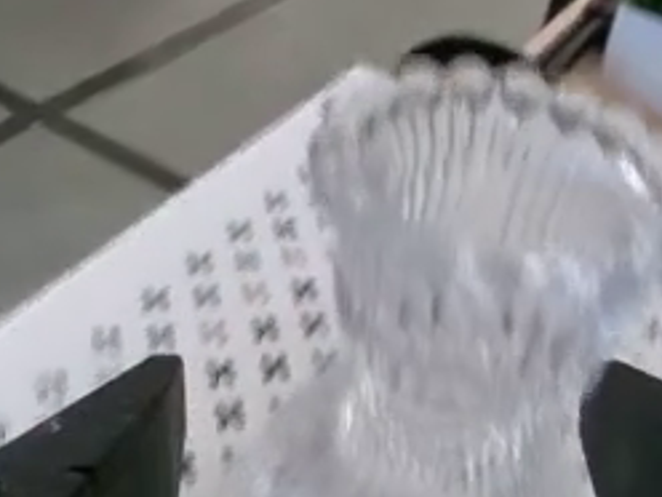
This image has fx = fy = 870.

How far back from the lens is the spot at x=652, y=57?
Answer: 58 cm
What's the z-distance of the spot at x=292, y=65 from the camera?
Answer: 244 cm
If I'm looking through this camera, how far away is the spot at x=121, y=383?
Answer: 10 cm
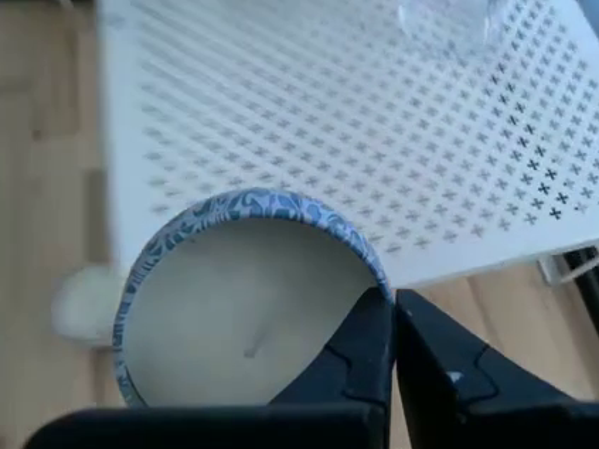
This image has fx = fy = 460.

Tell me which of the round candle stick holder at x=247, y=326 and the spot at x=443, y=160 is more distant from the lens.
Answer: The spot at x=443, y=160
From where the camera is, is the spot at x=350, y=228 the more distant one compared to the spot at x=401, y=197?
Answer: No
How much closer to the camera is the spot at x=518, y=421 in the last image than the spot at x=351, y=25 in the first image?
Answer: 263 cm
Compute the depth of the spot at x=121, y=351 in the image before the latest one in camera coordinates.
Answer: 18 cm
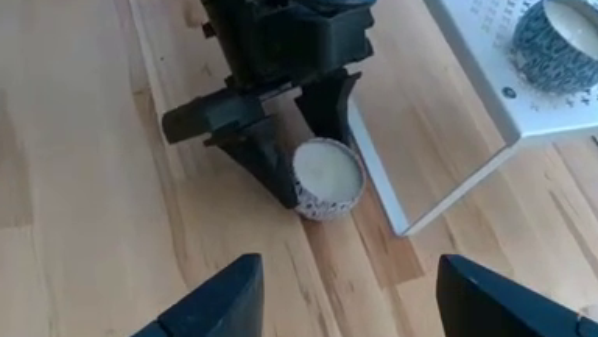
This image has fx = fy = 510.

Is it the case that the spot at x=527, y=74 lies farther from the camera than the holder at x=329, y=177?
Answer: No
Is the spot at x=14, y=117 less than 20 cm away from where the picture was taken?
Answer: No
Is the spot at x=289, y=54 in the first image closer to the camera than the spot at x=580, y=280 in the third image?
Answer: No
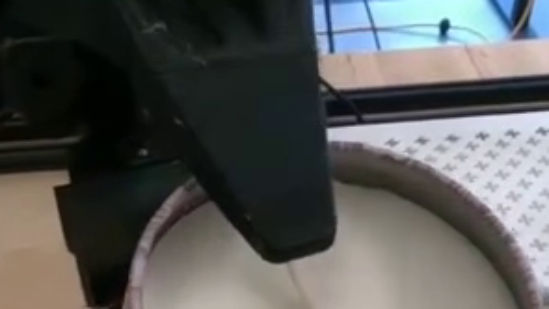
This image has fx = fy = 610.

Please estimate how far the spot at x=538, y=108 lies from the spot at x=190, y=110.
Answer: 57 cm
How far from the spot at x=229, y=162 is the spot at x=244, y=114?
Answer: 1 cm
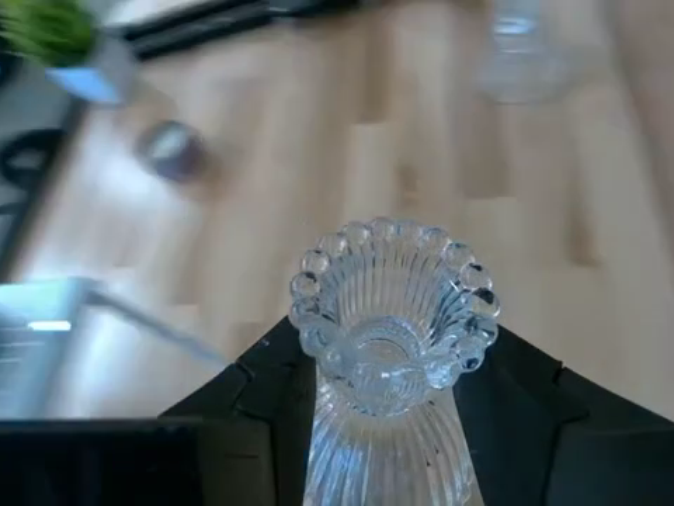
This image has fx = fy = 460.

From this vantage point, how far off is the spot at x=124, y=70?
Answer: 59 cm
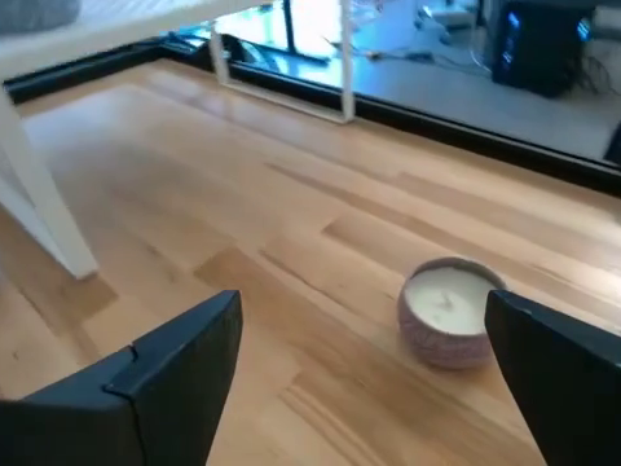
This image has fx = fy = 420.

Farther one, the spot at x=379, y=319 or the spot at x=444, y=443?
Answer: The spot at x=379, y=319
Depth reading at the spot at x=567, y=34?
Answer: 232 cm
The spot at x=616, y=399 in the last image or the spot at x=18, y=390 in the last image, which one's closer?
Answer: The spot at x=616, y=399 in the last image
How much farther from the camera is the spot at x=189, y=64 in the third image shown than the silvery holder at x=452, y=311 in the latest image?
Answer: 21 cm
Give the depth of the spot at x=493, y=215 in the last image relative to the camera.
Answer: 33 cm
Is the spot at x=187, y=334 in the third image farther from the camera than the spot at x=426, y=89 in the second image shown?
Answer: No
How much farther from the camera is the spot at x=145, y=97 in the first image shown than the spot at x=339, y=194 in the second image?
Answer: 198 cm
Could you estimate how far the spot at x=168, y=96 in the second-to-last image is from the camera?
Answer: 58 cm
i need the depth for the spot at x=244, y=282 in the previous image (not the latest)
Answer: 39 cm
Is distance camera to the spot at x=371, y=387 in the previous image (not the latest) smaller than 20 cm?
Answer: Yes
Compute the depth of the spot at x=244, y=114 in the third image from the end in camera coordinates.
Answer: 10 cm
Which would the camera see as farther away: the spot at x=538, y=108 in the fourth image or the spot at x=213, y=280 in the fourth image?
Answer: The spot at x=538, y=108 in the fourth image
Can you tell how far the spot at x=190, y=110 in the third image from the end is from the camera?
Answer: 10 cm
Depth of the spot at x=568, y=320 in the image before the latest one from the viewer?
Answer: 28 cm
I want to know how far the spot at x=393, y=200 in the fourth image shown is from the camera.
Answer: 10 cm
